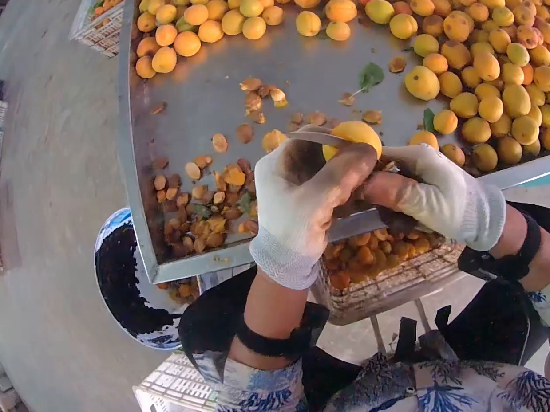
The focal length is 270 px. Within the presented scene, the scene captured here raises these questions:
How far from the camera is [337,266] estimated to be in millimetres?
675

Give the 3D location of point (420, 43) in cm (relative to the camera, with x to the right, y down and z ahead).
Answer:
(20.0, -24.0, 30.0)

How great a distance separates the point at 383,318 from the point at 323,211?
668 millimetres

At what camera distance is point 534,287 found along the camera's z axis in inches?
6.70

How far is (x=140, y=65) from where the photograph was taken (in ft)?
1.308

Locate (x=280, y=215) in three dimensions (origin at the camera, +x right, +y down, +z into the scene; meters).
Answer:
(0.004, 0.007, 0.194)

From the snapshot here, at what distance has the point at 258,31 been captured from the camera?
1.168ft

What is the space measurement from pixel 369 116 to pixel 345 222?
0.142 metres

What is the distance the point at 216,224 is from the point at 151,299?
45.1 cm

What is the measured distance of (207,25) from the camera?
36.7cm

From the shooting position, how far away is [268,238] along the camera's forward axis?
0.203 meters

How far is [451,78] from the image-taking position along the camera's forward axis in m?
0.293

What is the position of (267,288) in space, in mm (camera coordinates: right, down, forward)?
(-8, 74, 239)

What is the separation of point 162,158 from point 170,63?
16.2cm

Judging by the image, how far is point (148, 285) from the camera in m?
0.680

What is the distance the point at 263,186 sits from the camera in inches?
8.27
